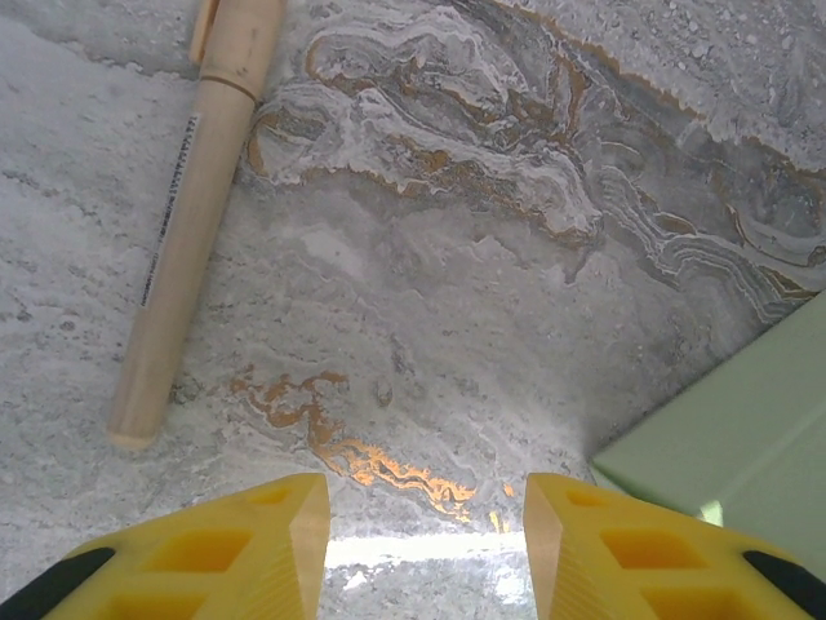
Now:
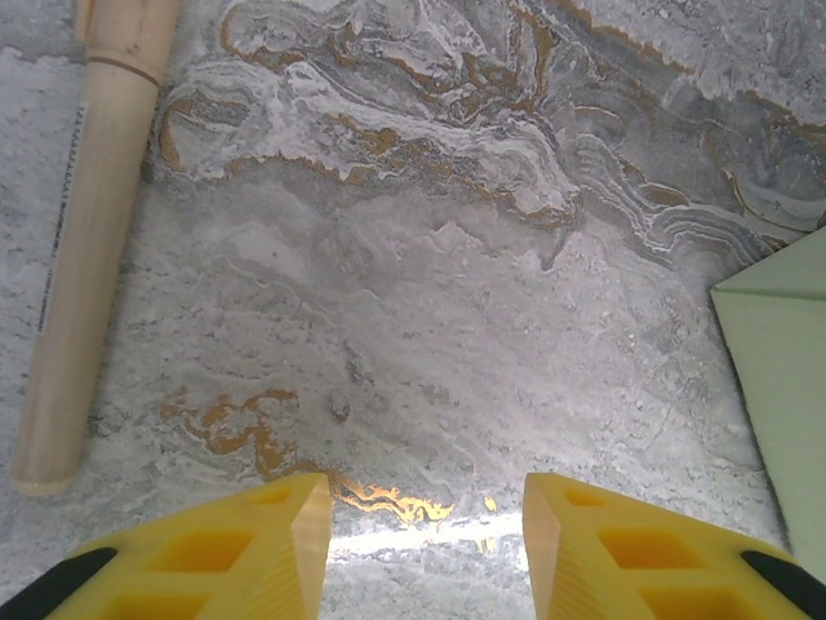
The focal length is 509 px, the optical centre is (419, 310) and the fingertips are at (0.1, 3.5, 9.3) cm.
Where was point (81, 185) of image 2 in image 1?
[190, 183]
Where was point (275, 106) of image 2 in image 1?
[347, 125]
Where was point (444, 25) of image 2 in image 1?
[494, 64]
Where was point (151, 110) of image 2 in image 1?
[248, 122]
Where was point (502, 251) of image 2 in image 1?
[532, 264]
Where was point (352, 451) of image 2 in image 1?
[392, 433]
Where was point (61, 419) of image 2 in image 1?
[153, 383]
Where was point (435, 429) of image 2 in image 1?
[465, 418]
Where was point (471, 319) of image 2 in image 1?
[502, 322]
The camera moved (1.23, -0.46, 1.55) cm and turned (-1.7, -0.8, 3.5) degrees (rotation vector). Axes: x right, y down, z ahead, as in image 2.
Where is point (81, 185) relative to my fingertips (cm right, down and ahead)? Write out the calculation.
In image 1: (190, 183)
Lens distortion: small
With the camera's turn undone = (190, 183) rotated by (1.7, 0.8, -3.5) degrees = (189, 182)
Disparity in x = 189 - 81 = 108 px
Pixels from centre = 189 - 419 = -230 px
Depth = (focal length * move right - pixels from centre * move ahead) / disparity = (509 * 1.23 - (-230) * 1.55) / 108 = (626.07 - (-356.5)) / 108 = 982.57 / 108 = 9.1 cm
Right of the camera = (x - centre x) * depth / focal length = (81 - 419) * 9.1 / 509 = -6.0 cm
Down from the camera = (y - centre y) * depth / focal length = (185 - 310) * 9.1 / 509 = -2.2 cm
Offset = (right, down, depth) - fingertips = (-6.0, -2.2, 9.1) - (0.1, 3.5, 9.3) = (-6.1, -5.7, -0.2) cm
If I closed now, would that point be between the fingertips? no
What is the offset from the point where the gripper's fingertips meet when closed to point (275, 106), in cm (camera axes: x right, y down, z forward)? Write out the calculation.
In image 1: (347, 125)
Lens distortion: small
With the camera's turn undone = (347, 125) rotated by (1.7, 0.8, -3.5) degrees = (342, 113)
Disparity in x = 342 - 275 = 67 px
Pixels from centre = 342 - 419 = -77 px
Depth = (focal length * move right - pixels from centre * move ahead) / disparity = (509 * 1.23 - (-77) * 1.55) / 67 = (626.07 - (-119.35)) / 67 = 745.42 / 67 = 11.1 cm
Right of the camera = (x - centre x) * depth / focal length = (275 - 419) * 11.1 / 509 = -3.1 cm
Down from the camera = (y - centre y) * depth / focal length = (106 - 310) * 11.1 / 509 = -4.4 cm
Offset = (right, down, depth) - fingertips = (-3.1, -4.4, 11.1) - (0.1, 3.5, 9.3) = (-3.2, -7.9, 1.8) cm
If I closed now, would that point be between the fingertips? no
